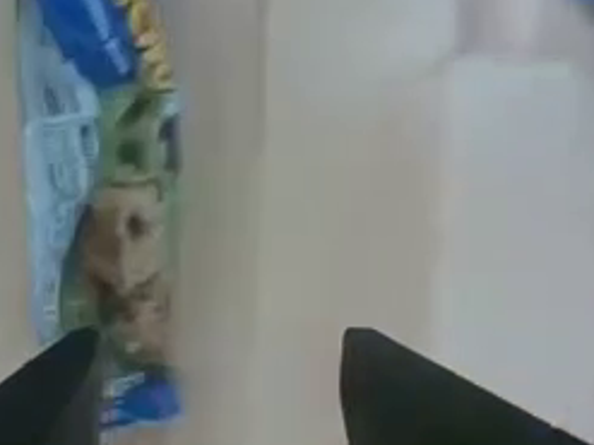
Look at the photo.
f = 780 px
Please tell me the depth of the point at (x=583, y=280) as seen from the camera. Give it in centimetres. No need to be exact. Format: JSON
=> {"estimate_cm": 21}
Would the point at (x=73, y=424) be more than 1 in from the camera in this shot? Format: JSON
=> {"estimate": true}
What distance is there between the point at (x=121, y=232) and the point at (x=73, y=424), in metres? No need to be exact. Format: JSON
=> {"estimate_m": 0.10}
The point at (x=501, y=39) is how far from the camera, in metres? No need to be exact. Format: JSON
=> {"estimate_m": 0.19}
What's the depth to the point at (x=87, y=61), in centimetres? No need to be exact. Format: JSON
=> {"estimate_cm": 17}
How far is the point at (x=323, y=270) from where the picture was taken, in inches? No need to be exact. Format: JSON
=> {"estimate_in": 8}
